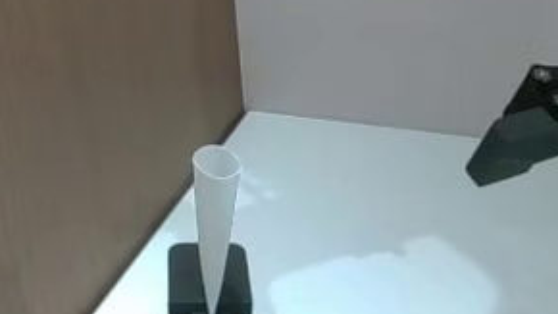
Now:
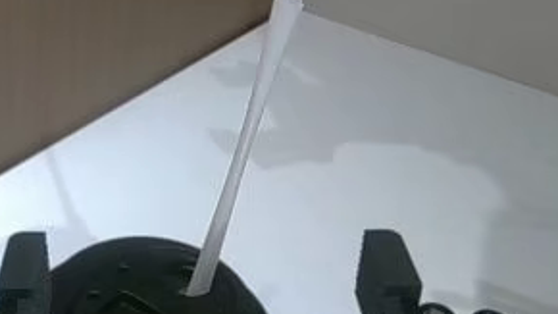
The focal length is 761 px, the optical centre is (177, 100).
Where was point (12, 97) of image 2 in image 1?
out of view
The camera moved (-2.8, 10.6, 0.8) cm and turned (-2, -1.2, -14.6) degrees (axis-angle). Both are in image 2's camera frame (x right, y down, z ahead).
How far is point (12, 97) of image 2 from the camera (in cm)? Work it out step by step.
Same point in image 1: out of view, so can't triangulate
Depth ≈ 48.1 cm
